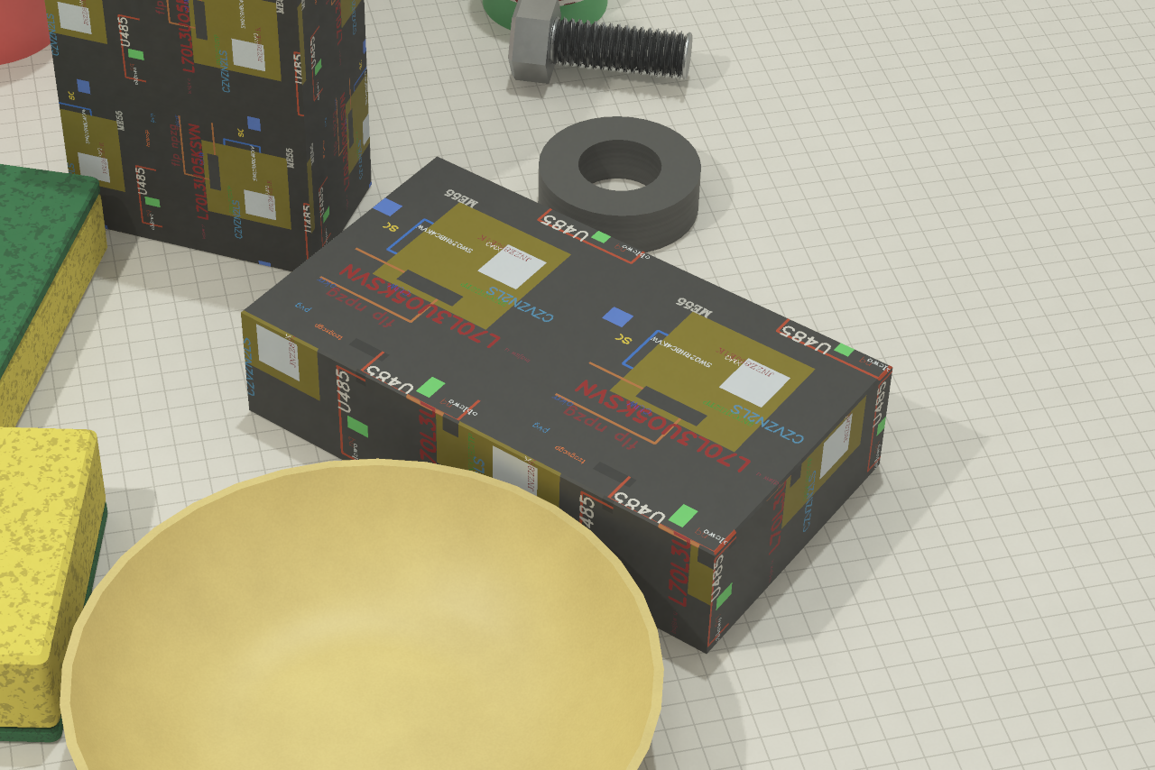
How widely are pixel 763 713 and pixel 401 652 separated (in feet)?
0.384

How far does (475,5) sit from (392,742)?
408mm

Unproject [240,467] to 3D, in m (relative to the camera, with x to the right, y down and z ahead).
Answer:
(-0.116, 0.028, 0.902)

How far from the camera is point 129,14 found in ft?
3.024

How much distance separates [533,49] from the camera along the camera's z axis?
1054 mm

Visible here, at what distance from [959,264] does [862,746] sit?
0.797 feet

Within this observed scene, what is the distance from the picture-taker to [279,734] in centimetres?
80.9

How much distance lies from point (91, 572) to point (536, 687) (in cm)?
15.4

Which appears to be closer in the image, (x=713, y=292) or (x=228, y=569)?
(x=228, y=569)

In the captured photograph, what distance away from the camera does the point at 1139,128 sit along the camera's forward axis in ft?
3.470

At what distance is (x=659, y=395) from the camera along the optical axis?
0.864 m

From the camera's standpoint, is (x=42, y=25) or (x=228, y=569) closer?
(x=228, y=569)

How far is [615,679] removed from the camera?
2.633 ft

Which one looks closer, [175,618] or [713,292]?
[175,618]

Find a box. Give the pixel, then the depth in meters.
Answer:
[573, 386], 0.866 meters

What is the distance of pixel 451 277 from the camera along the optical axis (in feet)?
2.974

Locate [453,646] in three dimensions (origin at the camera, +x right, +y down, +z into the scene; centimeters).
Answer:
(-4.0, 8.4, 83.8)

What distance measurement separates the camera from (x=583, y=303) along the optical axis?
898 millimetres
